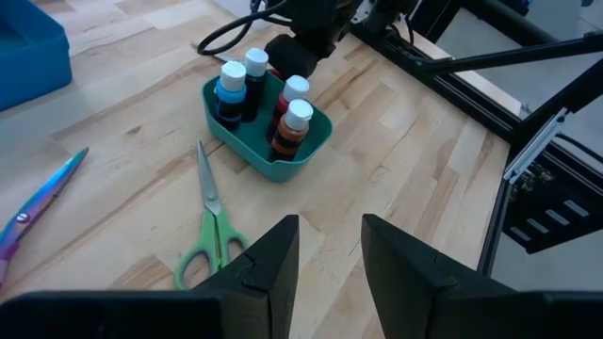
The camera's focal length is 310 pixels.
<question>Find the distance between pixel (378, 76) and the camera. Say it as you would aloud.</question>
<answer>Fifty-nine centimetres</answer>
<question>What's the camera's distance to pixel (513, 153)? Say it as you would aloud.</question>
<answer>Fifty-seven centimetres</answer>
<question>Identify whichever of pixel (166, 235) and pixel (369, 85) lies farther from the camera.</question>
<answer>Pixel (369, 85)</answer>
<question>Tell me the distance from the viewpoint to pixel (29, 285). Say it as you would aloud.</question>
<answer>Twenty-six centimetres</answer>
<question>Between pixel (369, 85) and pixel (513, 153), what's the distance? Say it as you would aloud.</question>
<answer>Thirty centimetres</answer>
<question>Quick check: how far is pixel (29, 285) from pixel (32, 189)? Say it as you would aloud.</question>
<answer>Ten centimetres</answer>
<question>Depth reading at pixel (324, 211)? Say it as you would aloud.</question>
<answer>Thirty-nine centimetres</answer>
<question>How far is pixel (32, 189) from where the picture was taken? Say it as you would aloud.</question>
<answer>Thirty centimetres</answer>
